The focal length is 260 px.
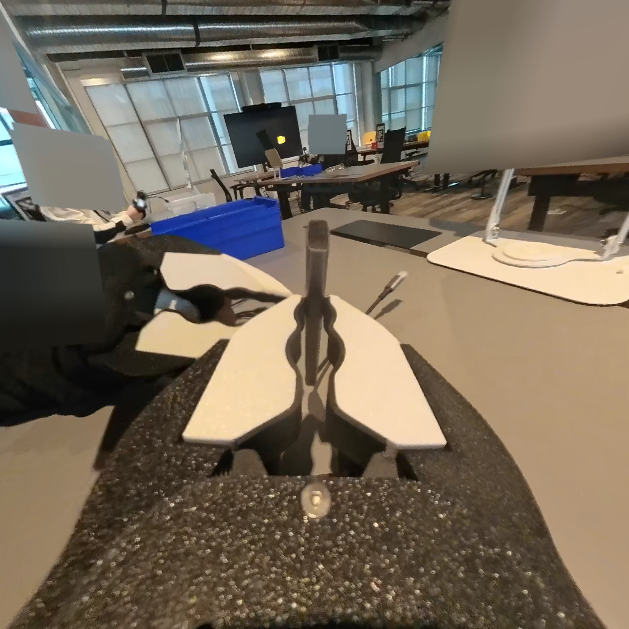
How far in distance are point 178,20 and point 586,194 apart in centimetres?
557.4

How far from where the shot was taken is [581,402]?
0.184 meters

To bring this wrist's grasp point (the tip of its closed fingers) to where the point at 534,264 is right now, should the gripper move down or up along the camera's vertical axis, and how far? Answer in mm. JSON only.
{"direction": "up", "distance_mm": 52}

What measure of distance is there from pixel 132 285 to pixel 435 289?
1.070 feet

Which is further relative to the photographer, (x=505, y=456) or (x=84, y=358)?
(x=84, y=358)

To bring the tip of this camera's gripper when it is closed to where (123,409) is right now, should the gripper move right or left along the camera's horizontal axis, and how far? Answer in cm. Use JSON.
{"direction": "left", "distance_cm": 19.4}

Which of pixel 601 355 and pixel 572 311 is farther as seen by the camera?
pixel 572 311

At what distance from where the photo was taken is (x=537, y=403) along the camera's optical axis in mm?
190

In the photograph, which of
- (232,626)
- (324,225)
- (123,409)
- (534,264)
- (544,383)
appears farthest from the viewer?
(534,264)

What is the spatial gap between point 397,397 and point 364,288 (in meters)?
0.320

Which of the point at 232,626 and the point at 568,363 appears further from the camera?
the point at 568,363

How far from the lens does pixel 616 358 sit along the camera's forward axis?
0.683 feet

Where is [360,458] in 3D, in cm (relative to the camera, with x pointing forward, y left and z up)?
(7.2, -1.2, -3.9)

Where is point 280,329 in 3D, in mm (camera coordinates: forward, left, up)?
(98, 12, -6)

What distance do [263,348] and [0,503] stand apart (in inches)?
11.12

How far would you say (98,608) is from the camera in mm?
37

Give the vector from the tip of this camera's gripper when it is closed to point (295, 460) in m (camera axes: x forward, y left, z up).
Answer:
(0.045, 0.013, -0.114)

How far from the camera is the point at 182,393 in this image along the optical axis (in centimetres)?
7.3

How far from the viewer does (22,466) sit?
22.6 cm

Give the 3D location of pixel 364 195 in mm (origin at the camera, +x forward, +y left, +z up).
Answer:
(2755, -522, 1246)

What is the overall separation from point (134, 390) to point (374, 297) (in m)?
0.306

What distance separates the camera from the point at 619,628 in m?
0.105

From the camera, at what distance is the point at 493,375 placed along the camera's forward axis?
21.6 cm

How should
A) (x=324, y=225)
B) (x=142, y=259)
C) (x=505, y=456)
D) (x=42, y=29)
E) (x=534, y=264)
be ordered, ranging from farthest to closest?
(x=42, y=29), (x=534, y=264), (x=142, y=259), (x=324, y=225), (x=505, y=456)

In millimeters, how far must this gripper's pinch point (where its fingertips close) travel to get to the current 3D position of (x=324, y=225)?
43

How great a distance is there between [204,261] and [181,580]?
0.160m

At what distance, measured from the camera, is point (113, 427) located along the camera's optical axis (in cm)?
24.9
